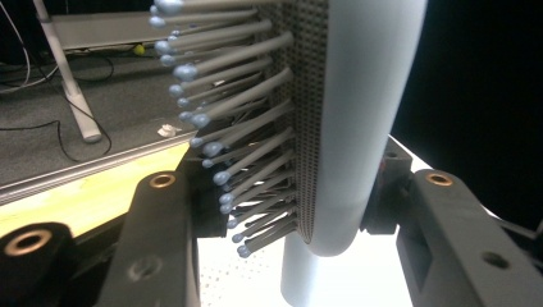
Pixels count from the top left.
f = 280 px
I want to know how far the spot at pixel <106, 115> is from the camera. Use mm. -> 1345 mm.
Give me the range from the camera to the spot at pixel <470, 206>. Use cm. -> 6.8 cm.
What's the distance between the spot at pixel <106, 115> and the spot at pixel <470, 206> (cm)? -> 154.8 cm.
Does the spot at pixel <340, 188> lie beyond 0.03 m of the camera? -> Yes.
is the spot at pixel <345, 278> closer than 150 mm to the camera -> No.
